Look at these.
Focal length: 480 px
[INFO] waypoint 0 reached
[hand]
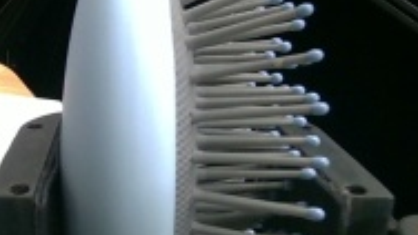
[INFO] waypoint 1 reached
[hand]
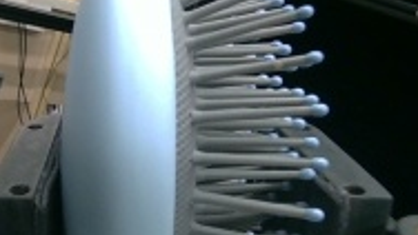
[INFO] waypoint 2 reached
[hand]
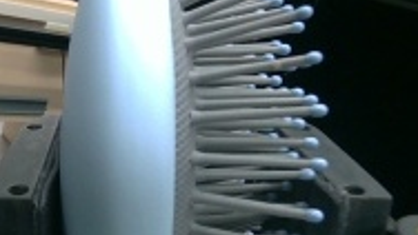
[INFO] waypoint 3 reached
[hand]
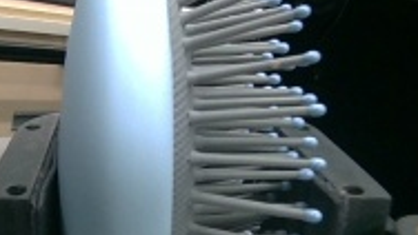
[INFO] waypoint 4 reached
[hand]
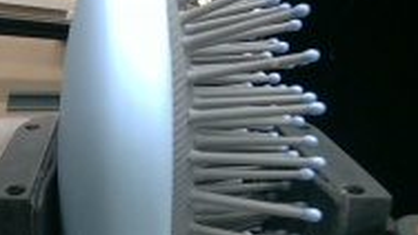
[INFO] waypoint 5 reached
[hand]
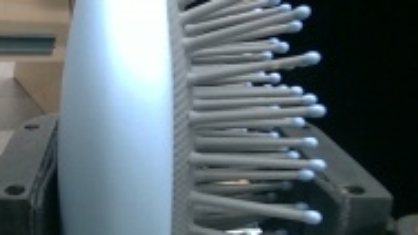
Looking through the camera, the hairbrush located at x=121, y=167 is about 7 cm away.
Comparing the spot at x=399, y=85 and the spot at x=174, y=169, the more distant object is the spot at x=399, y=85.
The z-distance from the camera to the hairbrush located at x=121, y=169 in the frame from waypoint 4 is 7 cm.
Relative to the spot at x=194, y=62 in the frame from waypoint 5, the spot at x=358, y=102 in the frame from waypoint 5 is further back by 122 cm.
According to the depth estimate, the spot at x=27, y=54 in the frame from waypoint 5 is 138 cm from the camera.
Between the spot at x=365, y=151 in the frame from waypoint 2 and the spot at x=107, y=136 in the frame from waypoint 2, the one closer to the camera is the spot at x=107, y=136 in the frame from waypoint 2.
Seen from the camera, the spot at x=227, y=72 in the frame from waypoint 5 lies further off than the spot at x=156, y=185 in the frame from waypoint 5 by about 2 cm.
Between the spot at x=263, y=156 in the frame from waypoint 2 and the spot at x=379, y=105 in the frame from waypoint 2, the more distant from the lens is the spot at x=379, y=105 in the frame from waypoint 2.
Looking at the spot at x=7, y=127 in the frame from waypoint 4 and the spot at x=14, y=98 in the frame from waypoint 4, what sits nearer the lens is the spot at x=14, y=98 in the frame from waypoint 4.
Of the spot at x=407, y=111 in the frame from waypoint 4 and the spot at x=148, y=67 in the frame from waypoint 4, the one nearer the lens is the spot at x=148, y=67 in the frame from waypoint 4.
